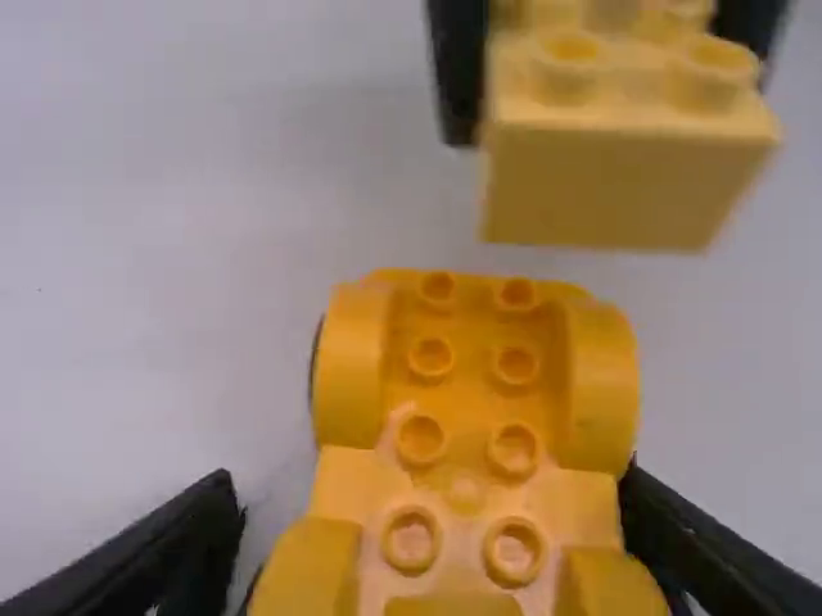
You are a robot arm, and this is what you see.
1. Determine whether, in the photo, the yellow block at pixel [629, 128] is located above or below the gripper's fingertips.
In the photo, the yellow block at pixel [629, 128] is above the gripper's fingertips.
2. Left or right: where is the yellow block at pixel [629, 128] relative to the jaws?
Confirmed: right.
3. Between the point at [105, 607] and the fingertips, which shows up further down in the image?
In the image, the point at [105, 607] appears further down.
